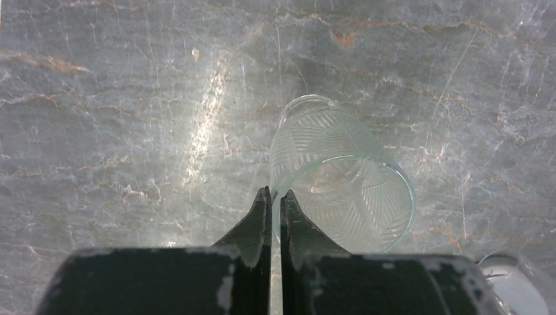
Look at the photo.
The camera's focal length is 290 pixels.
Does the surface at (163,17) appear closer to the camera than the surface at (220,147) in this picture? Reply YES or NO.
YES.

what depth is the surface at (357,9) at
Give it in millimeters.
It's roughly 235 mm from the lens.

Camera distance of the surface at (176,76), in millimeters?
Looks like 251 mm.

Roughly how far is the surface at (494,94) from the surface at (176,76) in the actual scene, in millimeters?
Around 289 mm.

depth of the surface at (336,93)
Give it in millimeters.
I'd estimate 260 mm.

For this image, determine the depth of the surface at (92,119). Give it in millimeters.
263 mm or so.

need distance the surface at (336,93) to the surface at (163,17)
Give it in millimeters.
Estimated: 157 mm.

